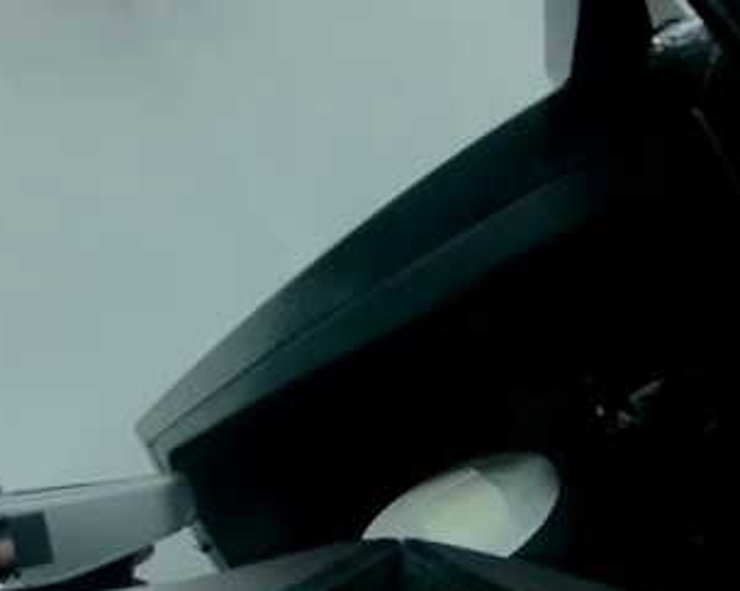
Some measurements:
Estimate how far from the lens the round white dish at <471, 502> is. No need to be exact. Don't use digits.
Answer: Nineteen centimetres
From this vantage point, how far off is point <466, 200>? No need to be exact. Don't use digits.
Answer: Eleven centimetres
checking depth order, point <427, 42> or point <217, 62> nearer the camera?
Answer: Point <427, 42>
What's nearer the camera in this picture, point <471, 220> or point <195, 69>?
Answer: Point <471, 220>
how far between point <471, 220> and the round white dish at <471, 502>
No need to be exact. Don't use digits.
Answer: Seventeen centimetres
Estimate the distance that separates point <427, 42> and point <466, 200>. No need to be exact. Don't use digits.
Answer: Sixty centimetres
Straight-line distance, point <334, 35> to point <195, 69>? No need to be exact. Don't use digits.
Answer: Forty-four centimetres
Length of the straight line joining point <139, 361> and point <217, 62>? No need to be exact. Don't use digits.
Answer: Seventy-one centimetres
